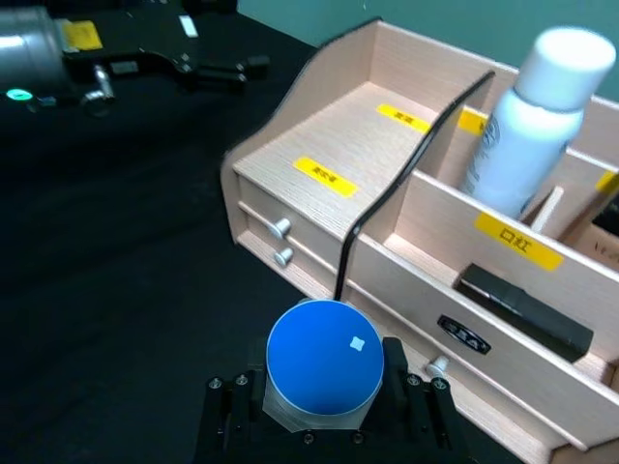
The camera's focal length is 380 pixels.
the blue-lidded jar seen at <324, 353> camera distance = 15.2 cm.
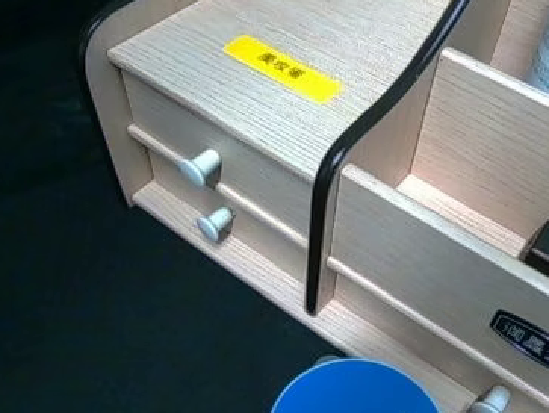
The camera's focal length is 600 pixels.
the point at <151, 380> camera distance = 23.5 cm.
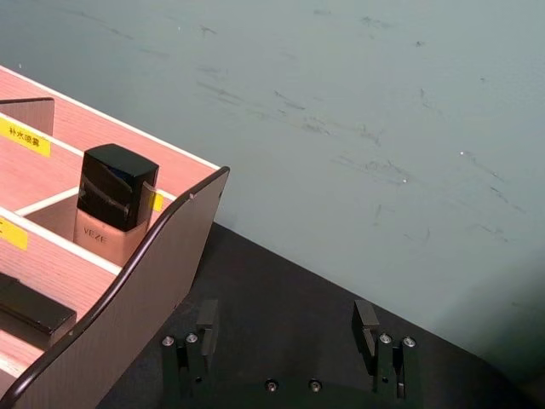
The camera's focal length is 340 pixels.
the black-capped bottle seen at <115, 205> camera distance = 20.1 cm.
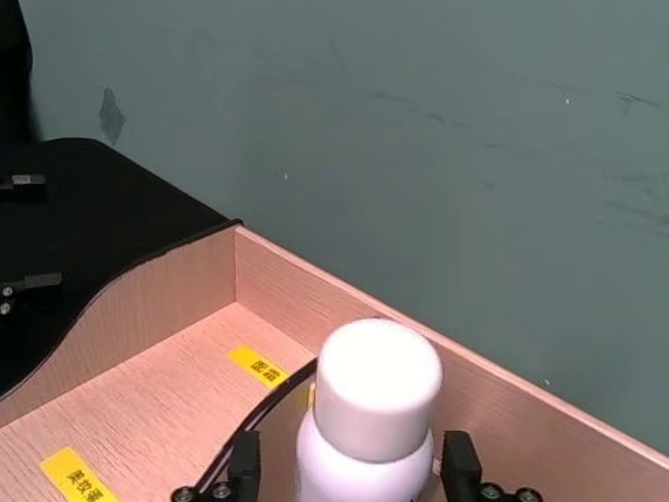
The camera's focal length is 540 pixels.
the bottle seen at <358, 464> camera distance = 15.0 cm.
